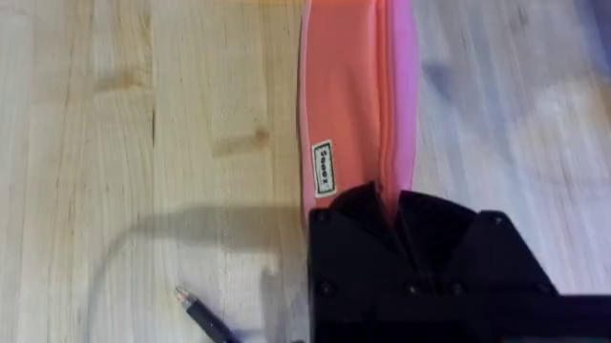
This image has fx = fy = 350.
[request] Pixel 439,131 or pixel 42,233: which one is farther away from the camera?
[reply] pixel 439,131
[request] need distance pixel 42,233 to pixel 207,135
(Unit: m)
[reply] 0.137
[request] What's the camera's distance to pixel 207,135? (Unit: m)
[reply] 0.278
